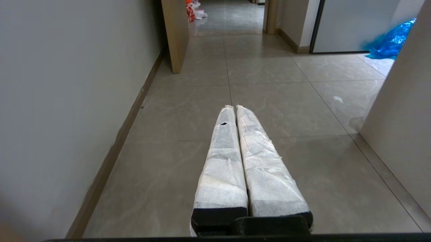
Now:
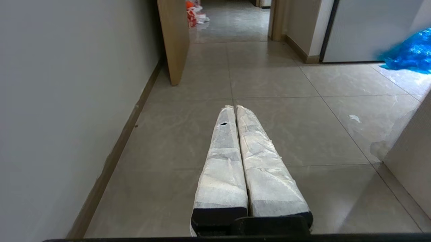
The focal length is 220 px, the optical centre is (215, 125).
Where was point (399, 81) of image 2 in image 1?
[381, 68]
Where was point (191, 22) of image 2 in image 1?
[190, 17]
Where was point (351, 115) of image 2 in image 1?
[335, 97]
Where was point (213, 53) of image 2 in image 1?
[211, 46]
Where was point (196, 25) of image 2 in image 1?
[195, 20]
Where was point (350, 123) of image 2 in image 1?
[334, 103]
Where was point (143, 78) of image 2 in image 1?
[148, 66]
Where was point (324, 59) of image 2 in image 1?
[314, 50]
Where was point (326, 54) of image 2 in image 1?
[315, 45]
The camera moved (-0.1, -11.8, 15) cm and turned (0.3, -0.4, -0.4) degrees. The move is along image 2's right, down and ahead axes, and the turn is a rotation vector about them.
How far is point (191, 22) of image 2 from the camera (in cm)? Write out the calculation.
Match in image 1: (190, 17)
Lens distortion: small
Corrected for the turn = (190, 17) rotated by (-0.3, 0.4, 0.4) degrees = (192, 18)
Parallax in y = 18 - 22 = -4 px, too small to triangulate
Depth ≈ 299.0 cm
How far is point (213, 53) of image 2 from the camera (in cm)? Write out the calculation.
Match in image 1: (211, 46)
Lens distortion: small
Corrected for the turn = (211, 46) rotated by (-0.3, 0.4, 0.4) degrees = (213, 47)
Parallax in y = 47 - 53 = -6 px, too small to triangulate
Depth ≈ 220.2 cm
